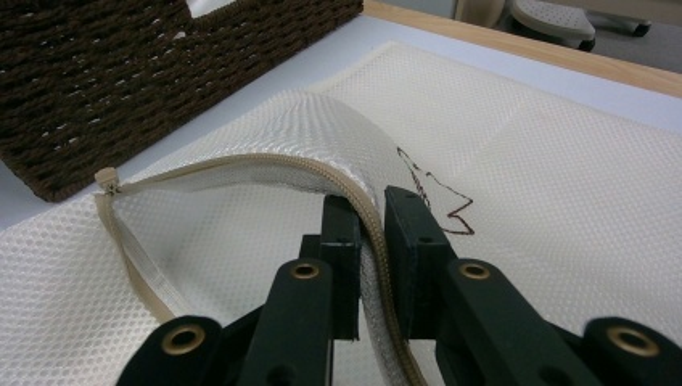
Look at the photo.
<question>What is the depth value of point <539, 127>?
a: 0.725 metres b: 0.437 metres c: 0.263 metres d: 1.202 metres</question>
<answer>c</answer>
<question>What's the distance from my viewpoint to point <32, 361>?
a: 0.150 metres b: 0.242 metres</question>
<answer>a</answer>
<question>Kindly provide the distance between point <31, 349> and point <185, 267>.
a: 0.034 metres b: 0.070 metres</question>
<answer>b</answer>
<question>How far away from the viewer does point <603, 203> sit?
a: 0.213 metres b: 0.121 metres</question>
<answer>a</answer>
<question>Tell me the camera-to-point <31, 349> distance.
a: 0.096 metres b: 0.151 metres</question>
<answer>b</answer>
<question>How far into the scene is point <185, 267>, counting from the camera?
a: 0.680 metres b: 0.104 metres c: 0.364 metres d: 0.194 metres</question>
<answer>d</answer>
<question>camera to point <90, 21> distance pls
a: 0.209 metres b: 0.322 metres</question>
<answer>a</answer>
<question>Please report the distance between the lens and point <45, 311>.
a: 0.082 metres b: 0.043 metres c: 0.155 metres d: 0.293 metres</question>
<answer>c</answer>
